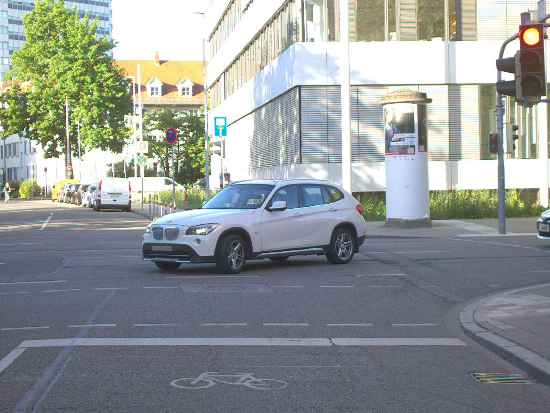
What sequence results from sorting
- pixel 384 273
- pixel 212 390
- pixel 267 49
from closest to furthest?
pixel 212 390 → pixel 384 273 → pixel 267 49

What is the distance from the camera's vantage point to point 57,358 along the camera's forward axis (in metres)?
10.4

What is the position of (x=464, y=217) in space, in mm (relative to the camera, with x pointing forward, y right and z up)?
(39975, 6408, -360)

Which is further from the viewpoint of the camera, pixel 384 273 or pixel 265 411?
pixel 384 273

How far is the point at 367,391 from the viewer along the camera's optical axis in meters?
8.89

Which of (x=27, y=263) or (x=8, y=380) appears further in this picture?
(x=27, y=263)

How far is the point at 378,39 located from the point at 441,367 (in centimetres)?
4269

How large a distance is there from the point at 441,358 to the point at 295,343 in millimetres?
1525

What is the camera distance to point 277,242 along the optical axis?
19.8 m

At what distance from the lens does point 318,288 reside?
16.9 metres

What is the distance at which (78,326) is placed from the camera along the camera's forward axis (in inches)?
501

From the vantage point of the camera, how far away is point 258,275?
1911cm

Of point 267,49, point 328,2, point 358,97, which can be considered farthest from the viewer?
point 267,49

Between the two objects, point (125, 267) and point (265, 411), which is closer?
point (265, 411)

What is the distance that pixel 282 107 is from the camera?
5539cm

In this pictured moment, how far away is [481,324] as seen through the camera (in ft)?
42.8

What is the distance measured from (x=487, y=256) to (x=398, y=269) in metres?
3.62

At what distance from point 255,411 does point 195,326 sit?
465 cm

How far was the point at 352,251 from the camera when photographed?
2112cm

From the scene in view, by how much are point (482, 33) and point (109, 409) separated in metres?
41.8

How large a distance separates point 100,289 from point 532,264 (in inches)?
315

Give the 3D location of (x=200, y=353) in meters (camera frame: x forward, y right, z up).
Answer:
(10.68, -0.67, -1.33)

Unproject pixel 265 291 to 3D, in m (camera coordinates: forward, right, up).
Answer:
(16.31, -0.13, -1.17)
